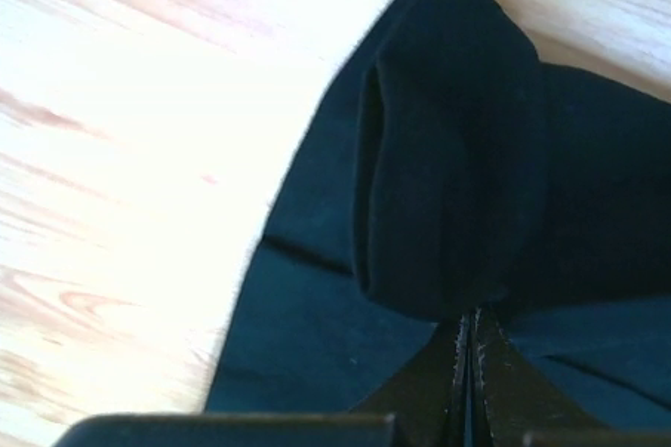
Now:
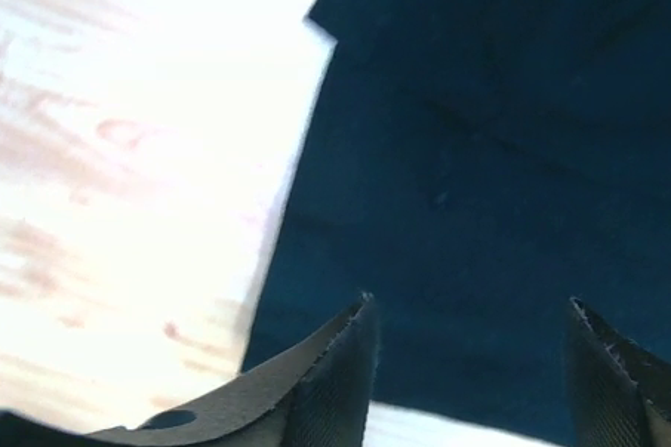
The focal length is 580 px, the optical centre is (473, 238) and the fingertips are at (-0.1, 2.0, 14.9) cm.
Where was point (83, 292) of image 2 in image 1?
[60, 400]
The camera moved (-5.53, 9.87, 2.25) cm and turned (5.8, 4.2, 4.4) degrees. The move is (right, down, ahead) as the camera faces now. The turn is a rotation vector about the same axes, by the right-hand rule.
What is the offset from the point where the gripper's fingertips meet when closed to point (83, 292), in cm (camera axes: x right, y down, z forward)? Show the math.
In image 1: (60, 400)
Lens distortion: small
With the camera's turn undone = (60, 400) rotated by (-5.8, -4.2, -4.4) degrees = (-8, 514)
Parallax in y = 514 − 292 = 222 px
Pixels from centre = 514 − 238 = 276 px
Depth = (focal length × move down − pixels from centre × move ahead) / parallax = (580 × 9.87 − 276 × 2.25) / 222 = (5724.6 − 621) / 222 = 5103.6 / 222 = 23.0 cm
Right of the camera ≈ -15.7 cm
Down from the camera ≈ 2.2 cm
Offset = (right, down, depth) − fingertips = (-15.7, 2.2, 23.0) − (-0.1, 2.0, 14.9) = (-15.6, 0.2, 8.1) cm
Is that point where the fingertips would close? no
